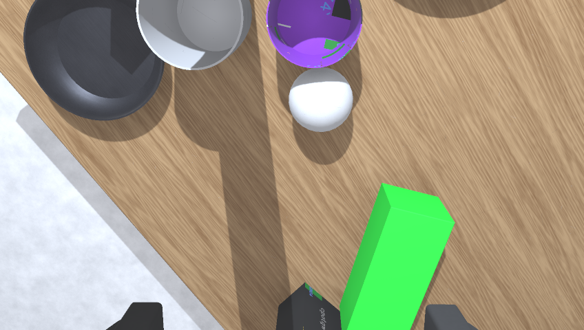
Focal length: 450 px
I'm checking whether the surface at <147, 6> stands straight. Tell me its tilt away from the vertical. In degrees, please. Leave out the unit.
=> 1
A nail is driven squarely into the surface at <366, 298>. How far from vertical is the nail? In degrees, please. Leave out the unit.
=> 0
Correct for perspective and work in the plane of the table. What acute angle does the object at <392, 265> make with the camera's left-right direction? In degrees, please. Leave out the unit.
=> 76
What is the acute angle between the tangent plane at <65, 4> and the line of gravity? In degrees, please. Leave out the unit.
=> 49
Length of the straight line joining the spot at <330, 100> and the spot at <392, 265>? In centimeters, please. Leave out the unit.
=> 19.4
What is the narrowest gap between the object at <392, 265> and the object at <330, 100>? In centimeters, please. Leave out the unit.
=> 9.5
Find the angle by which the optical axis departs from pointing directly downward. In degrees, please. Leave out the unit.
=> 20
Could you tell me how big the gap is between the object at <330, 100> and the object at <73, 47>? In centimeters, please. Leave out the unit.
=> 13.4
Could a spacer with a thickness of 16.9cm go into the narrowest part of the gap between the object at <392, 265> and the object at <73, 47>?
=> Yes.
